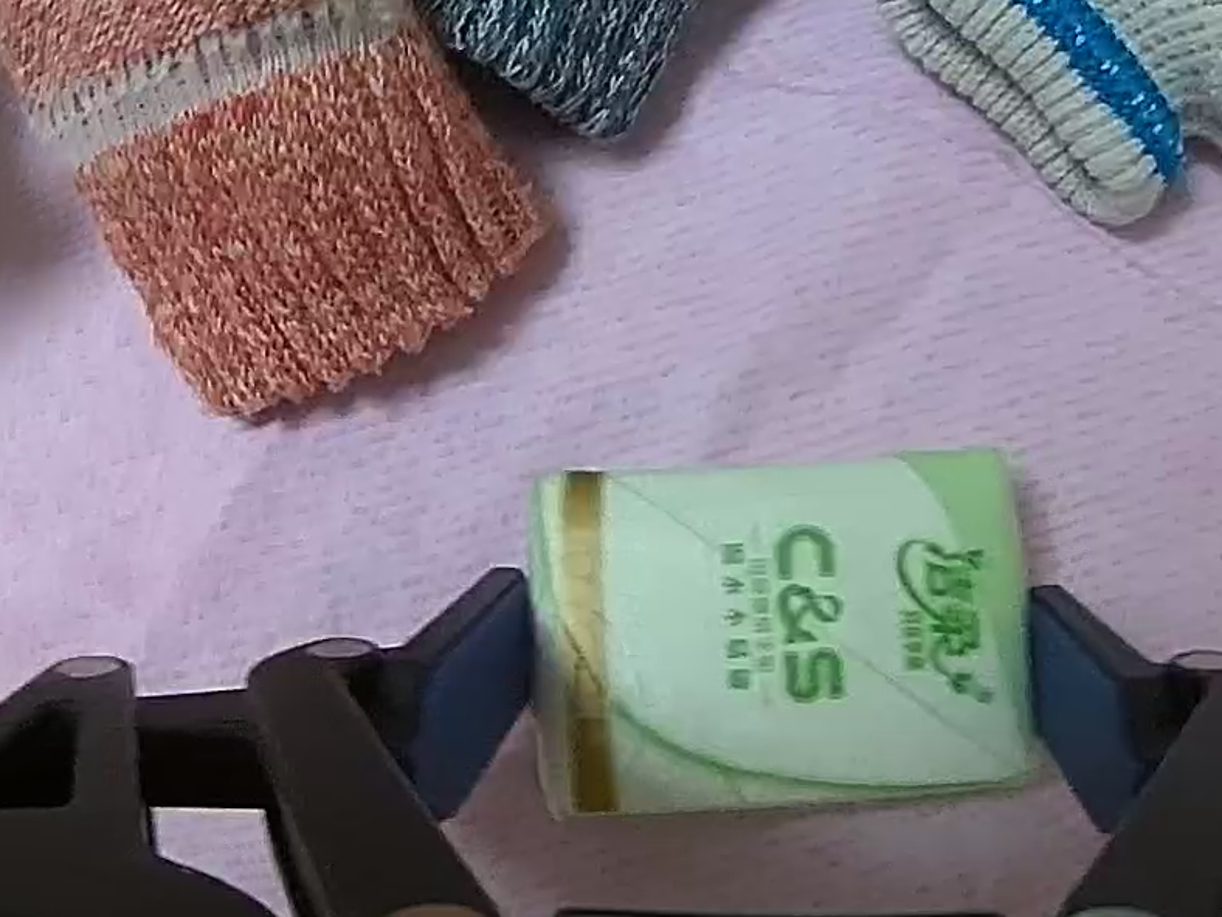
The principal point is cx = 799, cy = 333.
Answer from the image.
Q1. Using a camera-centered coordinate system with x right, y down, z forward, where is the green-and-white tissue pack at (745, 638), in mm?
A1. (-4, 34, 127)

